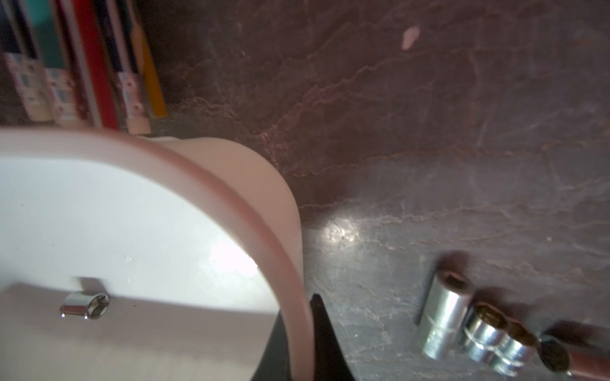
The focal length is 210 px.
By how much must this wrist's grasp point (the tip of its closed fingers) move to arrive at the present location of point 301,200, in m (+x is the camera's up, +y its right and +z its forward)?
(0.044, 0.000, 0.016)

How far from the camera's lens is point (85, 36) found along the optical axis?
0.235 feet

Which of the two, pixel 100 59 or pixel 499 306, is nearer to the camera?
pixel 100 59

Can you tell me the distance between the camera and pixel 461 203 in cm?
10.2

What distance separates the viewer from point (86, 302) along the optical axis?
0.15 metres

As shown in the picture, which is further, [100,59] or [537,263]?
[537,263]

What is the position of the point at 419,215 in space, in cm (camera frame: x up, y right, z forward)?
(-1.3, 5.9, 10.7)

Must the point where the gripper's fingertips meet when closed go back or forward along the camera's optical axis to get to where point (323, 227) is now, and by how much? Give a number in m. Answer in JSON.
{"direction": "forward", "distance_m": 0.021}

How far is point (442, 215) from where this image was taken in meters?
0.10

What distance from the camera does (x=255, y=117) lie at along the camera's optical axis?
0.10m

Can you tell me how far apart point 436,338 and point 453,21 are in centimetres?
14.1

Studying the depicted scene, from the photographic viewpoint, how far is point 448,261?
115mm

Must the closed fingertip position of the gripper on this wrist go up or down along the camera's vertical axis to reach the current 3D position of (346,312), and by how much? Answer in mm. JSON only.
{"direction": "down", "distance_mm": 24}

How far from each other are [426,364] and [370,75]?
0.18m

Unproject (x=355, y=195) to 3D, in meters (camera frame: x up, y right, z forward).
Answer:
(-0.003, 0.027, 0.107)

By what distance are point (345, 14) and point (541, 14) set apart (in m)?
0.07

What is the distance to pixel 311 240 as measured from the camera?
0.12 metres

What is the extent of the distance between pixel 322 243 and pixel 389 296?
52mm

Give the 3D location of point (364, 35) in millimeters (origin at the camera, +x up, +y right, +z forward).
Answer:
(55, 24, 82)

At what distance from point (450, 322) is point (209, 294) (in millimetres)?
142

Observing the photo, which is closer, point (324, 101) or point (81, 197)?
point (324, 101)

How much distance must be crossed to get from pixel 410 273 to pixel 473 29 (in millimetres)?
108

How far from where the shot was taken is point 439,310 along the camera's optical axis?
11.1cm

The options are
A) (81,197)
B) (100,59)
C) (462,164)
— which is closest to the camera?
(100,59)

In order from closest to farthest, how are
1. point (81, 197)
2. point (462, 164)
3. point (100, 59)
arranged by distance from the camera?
point (100, 59) < point (462, 164) < point (81, 197)

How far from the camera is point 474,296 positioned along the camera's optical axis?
121 mm

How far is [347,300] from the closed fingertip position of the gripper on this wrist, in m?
0.05
